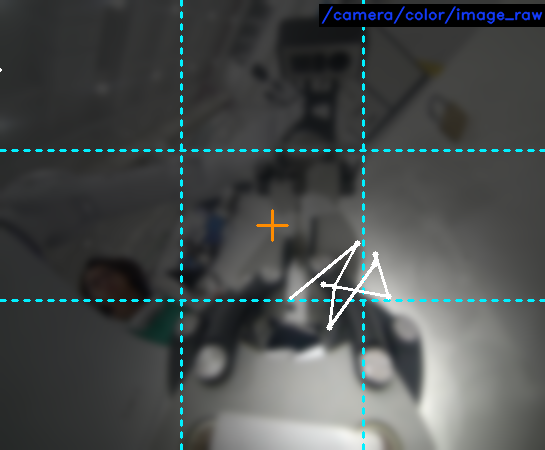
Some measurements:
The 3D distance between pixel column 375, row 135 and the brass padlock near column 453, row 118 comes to 189.5 centimeters.
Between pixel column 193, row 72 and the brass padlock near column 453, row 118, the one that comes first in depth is the brass padlock near column 453, row 118.
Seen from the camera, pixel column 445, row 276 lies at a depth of 21.4 centimeters.
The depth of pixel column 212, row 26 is 487.6 centimeters.
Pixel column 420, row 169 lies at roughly 31.4 centimeters from the camera.
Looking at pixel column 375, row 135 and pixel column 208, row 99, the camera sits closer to pixel column 375, row 135.
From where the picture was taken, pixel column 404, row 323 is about 6.9 centimeters away.
